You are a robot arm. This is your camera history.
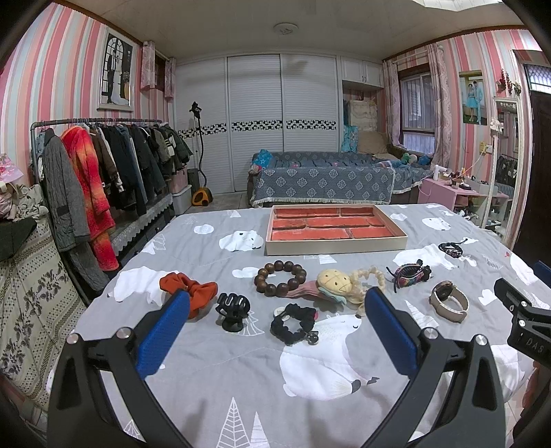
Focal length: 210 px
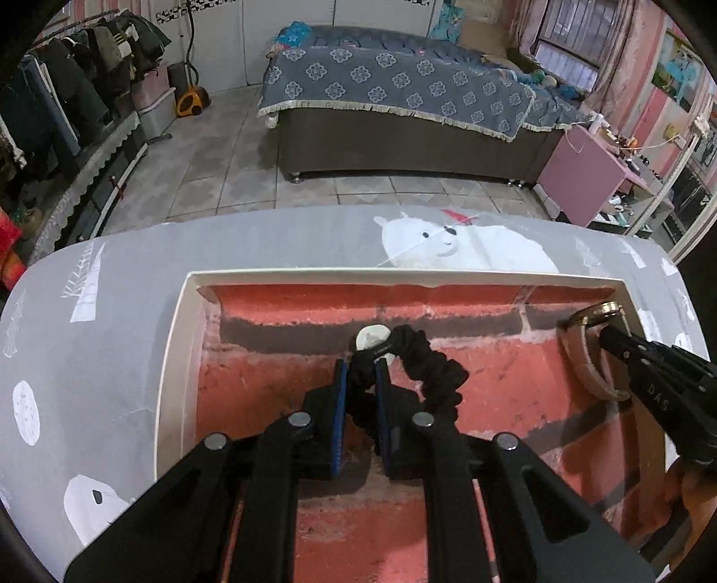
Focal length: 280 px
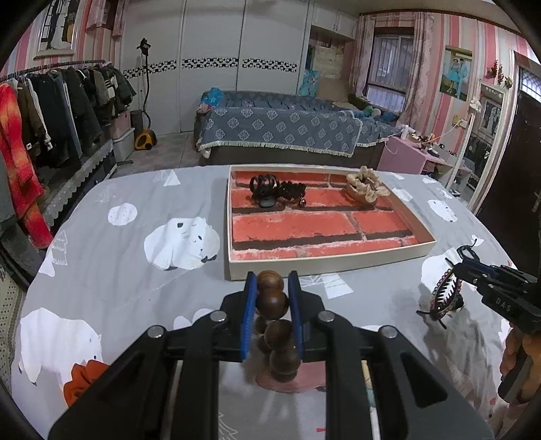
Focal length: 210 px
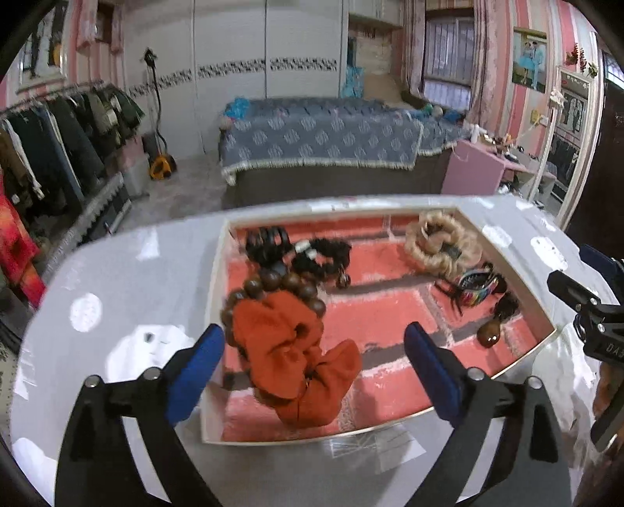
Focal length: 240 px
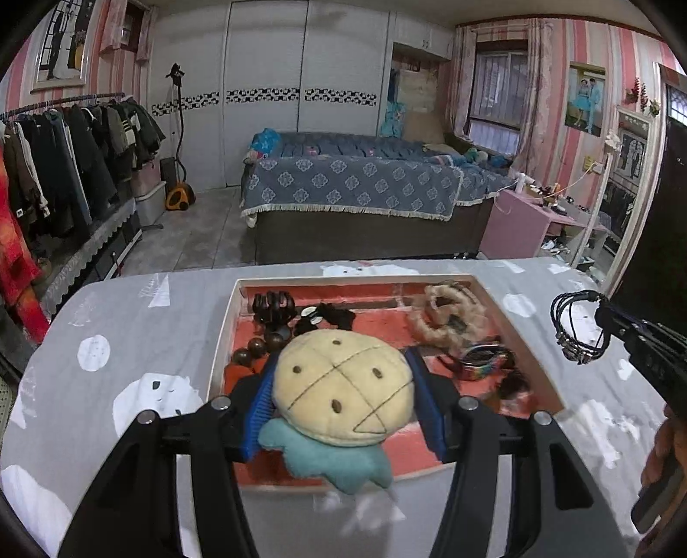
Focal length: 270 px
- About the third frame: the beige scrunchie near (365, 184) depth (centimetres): 36.2
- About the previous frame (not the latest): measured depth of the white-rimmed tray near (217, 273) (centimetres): 21.4
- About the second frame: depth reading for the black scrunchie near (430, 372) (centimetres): 12.8
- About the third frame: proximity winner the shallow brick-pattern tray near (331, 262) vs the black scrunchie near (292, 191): shallow brick-pattern tray
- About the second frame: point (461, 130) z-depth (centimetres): 115.8
